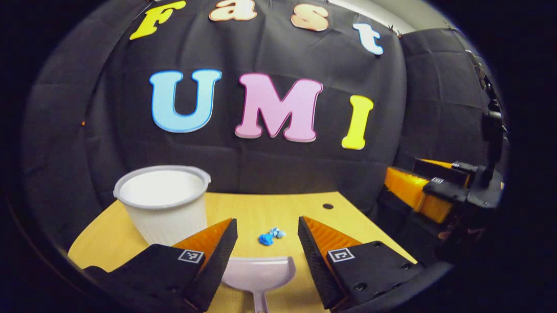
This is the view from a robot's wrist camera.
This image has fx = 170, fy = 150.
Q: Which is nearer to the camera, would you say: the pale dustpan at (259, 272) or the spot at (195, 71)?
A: The pale dustpan at (259, 272)
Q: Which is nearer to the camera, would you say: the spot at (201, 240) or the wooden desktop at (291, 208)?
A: The spot at (201, 240)
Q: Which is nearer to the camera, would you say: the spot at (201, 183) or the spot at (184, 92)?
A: The spot at (201, 183)
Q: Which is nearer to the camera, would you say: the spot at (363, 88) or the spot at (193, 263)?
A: The spot at (193, 263)
